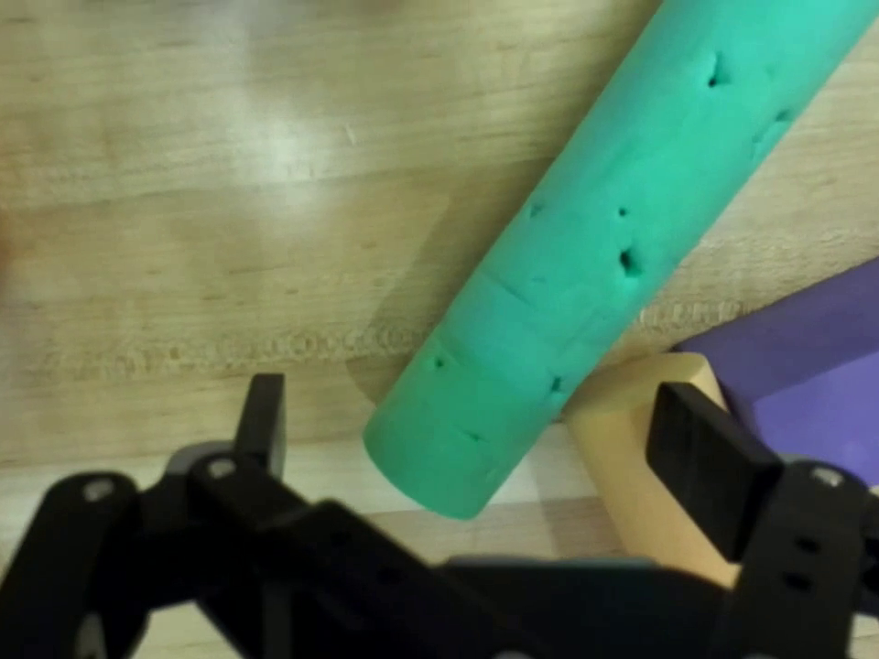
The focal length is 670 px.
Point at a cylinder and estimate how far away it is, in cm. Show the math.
Pixel: (622, 238)
Endpoints: (548, 169), (674, 269)
Apparent size = √((674 - 548)² + (269 - 169)²) = 161 px
Physical size ≈ 3.5 cm
Distance from the camera = focal length · physical size / apparent size = 670 · 3.5 / 161 = 14.6 cm
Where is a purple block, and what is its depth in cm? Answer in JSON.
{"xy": [841, 366], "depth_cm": 14.9}
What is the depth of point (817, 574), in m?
0.085
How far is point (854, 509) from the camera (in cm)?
10.6
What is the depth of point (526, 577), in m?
0.093
